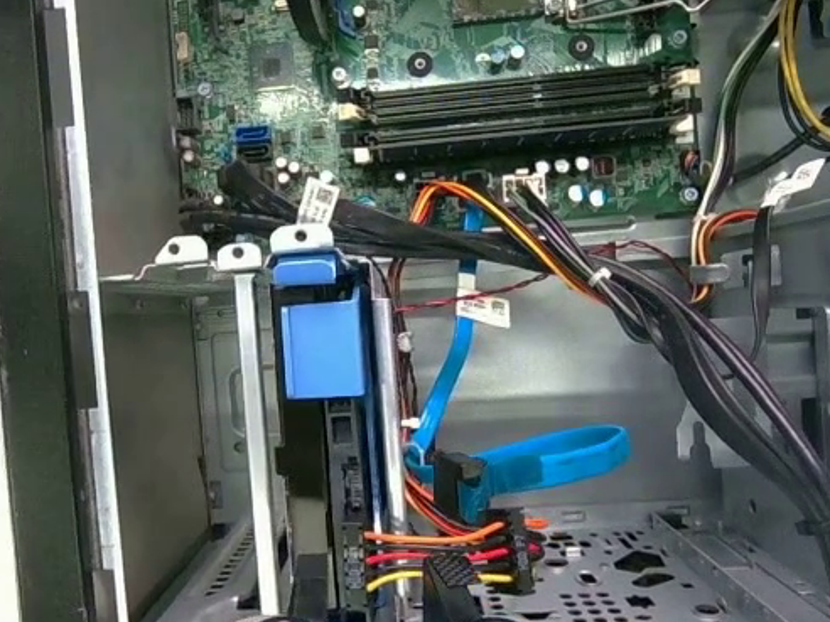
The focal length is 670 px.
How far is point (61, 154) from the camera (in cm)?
17.9
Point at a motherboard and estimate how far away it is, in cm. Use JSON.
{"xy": [375, 54], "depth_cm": 32.1}
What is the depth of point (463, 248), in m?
0.264
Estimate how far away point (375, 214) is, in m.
0.254
